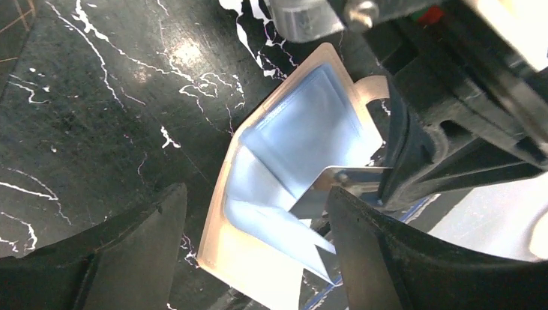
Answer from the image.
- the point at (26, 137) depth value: 14.0 cm.
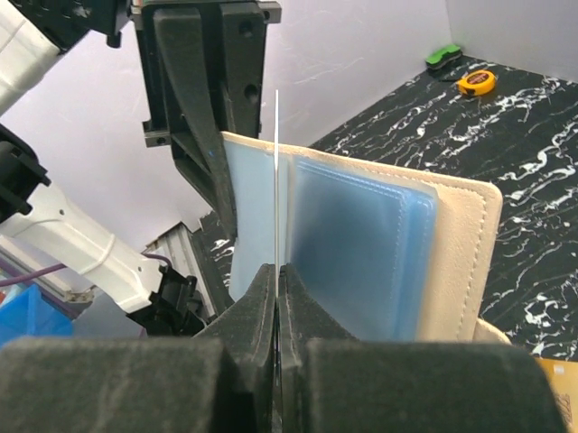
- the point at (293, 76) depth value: 80.2 cm.
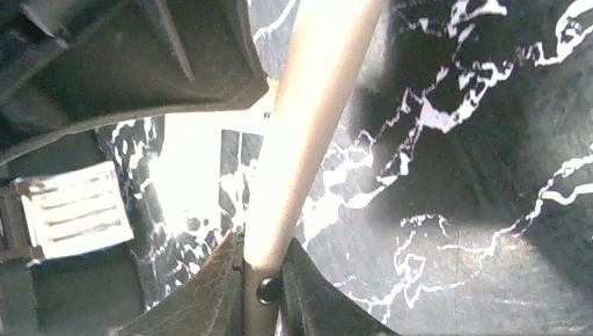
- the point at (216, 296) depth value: 9.3 cm.
